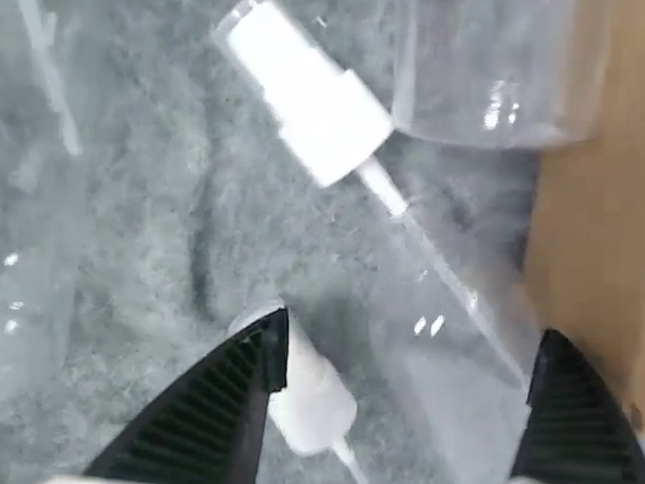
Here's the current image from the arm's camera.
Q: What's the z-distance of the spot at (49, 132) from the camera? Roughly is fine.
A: The z-distance from the camera to the spot at (49, 132) is 5in.
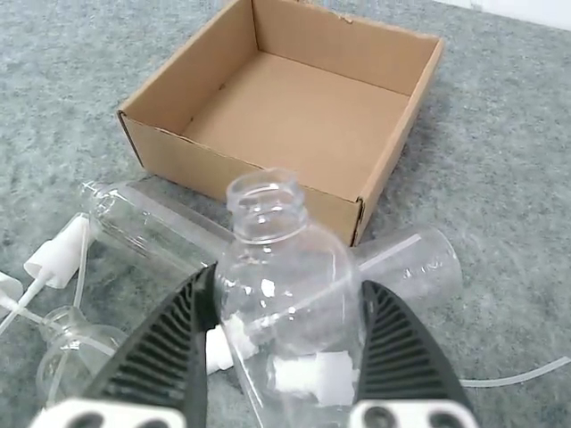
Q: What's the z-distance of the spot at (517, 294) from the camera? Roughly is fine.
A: The z-distance from the camera to the spot at (517, 294) is 9in.
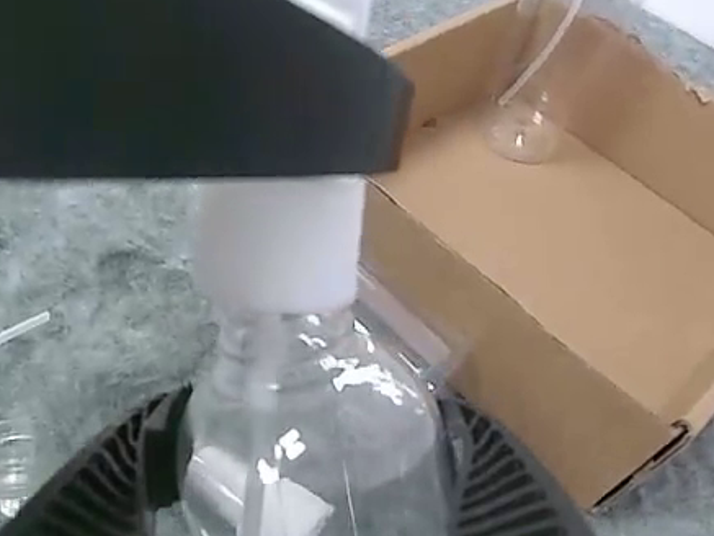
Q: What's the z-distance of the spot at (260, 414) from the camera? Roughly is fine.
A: The z-distance from the camera to the spot at (260, 414) is 5in.
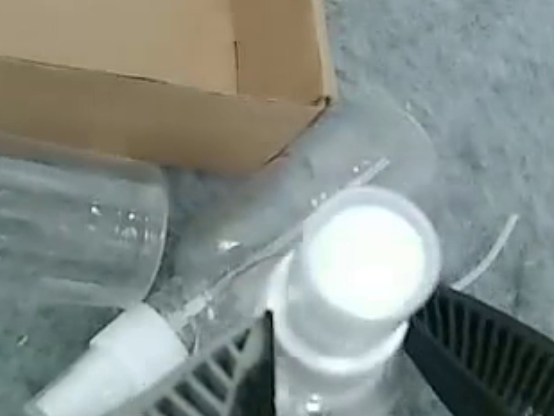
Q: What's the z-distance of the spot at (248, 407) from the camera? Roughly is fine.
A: The z-distance from the camera to the spot at (248, 407) is 4in.
